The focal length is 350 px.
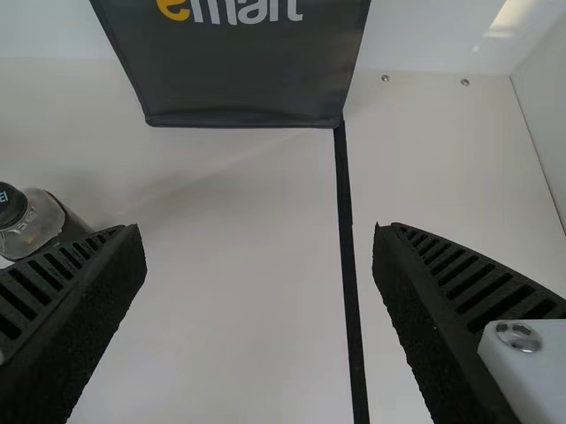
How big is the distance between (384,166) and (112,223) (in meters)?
0.386

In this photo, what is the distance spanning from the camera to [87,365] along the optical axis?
0.081m

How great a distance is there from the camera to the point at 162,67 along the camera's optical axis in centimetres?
42.5

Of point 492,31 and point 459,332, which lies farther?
point 492,31

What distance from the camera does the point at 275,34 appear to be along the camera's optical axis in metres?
0.379

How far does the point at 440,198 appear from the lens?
494 millimetres

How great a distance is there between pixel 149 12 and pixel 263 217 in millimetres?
266

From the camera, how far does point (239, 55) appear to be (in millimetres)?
405

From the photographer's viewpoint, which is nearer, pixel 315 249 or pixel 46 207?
pixel 46 207

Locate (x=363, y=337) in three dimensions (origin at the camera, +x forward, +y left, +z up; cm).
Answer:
(40.9, -9.5, -14.9)

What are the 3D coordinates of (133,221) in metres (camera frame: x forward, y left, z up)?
(0.457, 0.198, -0.013)

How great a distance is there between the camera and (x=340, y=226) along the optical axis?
0.468 meters

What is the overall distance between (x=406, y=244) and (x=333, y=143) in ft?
1.447

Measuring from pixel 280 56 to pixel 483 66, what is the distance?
0.394 m

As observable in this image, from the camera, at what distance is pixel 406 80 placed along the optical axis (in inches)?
23.11

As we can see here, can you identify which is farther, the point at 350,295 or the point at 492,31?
the point at 492,31

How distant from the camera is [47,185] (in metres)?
0.473

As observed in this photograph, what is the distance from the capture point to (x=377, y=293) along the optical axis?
0.431 metres

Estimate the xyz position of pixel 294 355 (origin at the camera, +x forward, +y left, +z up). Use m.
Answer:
(0.397, -0.013, -0.165)

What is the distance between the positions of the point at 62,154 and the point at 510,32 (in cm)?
69.5

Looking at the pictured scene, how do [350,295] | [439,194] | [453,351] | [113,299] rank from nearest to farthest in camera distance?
[453,351] → [113,299] → [350,295] → [439,194]

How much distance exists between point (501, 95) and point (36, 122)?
2.454ft

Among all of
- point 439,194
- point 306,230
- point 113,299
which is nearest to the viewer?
point 113,299
